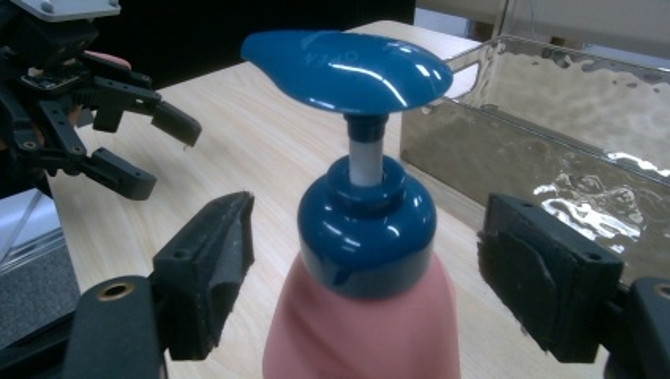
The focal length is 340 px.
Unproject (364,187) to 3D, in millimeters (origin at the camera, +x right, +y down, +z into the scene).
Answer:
(7, -1, 83)

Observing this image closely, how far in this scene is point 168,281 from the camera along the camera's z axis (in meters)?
0.065

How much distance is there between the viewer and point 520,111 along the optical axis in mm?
359

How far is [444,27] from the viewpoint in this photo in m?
2.505

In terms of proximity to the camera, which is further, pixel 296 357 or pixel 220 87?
pixel 220 87

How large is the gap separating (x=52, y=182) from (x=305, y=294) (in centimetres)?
34.3

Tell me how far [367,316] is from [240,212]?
0.043 m

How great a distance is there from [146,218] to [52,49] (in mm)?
132

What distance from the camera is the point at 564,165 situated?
19.8 centimetres

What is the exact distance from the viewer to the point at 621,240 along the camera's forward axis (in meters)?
0.194

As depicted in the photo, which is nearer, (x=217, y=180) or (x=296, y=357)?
(x=296, y=357)

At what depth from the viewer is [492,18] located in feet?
5.126

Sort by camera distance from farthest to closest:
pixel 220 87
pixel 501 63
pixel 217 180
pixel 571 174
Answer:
pixel 220 87 → pixel 501 63 → pixel 217 180 → pixel 571 174

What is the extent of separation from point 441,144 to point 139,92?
9.61 inches

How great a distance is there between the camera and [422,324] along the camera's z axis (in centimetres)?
9.5

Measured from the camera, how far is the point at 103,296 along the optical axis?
6.1cm

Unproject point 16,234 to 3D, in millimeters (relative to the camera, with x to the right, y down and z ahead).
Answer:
(-999, 142, 1072)

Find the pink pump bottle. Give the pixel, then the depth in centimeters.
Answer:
[364,332], 9.2 centimeters
